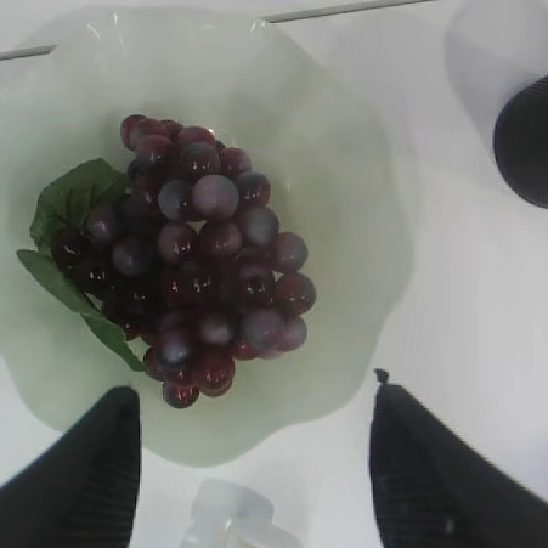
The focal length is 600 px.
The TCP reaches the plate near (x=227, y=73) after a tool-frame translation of 1.3 centimeters left, 5.7 centimeters up and 22.6 centimeters forward.
